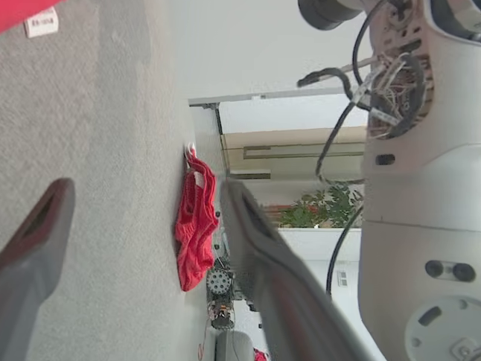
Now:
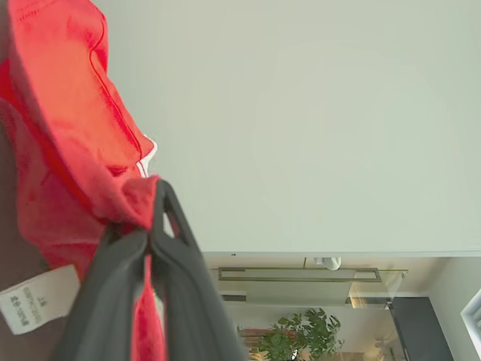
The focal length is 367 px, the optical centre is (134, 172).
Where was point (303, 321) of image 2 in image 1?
[326, 197]
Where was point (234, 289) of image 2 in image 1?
[260, 168]
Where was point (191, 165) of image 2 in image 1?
out of view
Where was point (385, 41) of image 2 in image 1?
out of view
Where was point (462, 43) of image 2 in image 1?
out of view
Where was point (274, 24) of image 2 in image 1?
out of view
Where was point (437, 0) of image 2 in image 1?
out of view
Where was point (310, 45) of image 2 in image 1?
out of view
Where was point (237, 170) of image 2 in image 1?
out of view
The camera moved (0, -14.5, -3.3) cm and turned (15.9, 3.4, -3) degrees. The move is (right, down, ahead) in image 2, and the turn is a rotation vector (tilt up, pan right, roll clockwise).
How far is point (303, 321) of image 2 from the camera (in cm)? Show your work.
Same point in image 1: (326, 197)
Lens distortion: small
Corrected for the turn = (326, 197) rotated by (-15.9, -3.4, 3) degrees = (306, 312)
Shift in y = 312 - 321 = -9 px, too small to triangulate
Depth by eye: about 375.8 cm
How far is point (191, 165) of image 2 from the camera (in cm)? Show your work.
Same point in image 1: out of view, so can't triangulate
Depth by eye: about 83.8 cm
